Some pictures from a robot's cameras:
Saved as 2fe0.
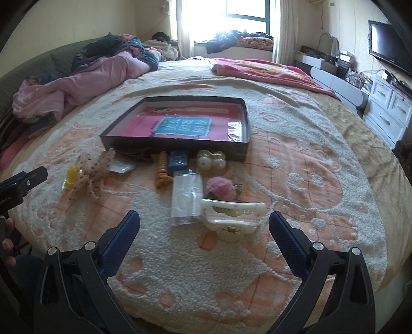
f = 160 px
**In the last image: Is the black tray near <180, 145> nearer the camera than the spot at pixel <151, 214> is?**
no

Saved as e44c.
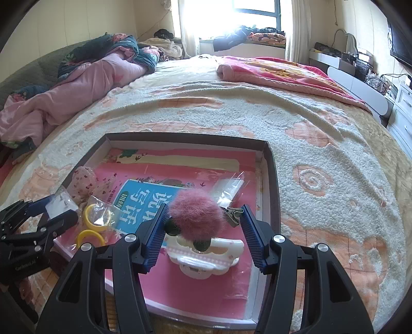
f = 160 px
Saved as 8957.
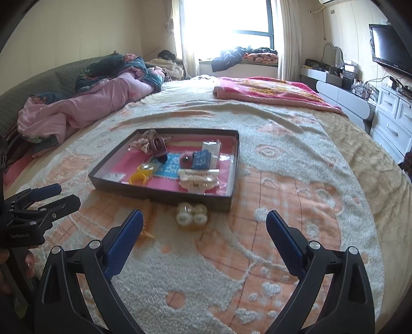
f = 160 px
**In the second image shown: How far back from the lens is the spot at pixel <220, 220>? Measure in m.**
0.092 metres

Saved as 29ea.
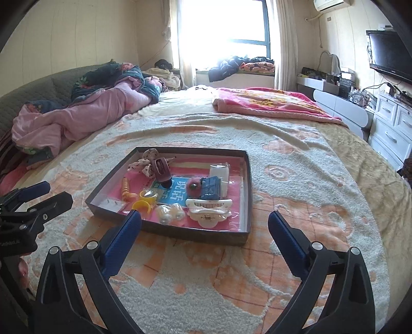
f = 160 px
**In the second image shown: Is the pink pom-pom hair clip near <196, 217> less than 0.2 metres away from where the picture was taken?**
yes

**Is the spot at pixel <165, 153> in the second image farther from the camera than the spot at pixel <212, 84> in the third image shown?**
no

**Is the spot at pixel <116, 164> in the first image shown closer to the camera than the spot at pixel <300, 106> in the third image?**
yes

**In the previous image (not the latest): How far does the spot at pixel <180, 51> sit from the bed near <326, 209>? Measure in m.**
2.879 metres

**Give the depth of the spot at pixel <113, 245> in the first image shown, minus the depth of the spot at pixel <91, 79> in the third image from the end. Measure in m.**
-0.475 metres

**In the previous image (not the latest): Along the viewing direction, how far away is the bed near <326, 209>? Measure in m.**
0.210 metres

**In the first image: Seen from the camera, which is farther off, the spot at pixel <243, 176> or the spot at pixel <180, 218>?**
the spot at pixel <243, 176>

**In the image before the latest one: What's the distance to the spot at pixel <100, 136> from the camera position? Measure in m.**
0.563 metres

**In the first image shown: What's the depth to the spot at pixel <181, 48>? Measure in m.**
2.036 metres

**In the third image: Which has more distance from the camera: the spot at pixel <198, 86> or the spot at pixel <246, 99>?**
the spot at pixel <198, 86>

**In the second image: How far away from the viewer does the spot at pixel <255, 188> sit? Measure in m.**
0.202 metres

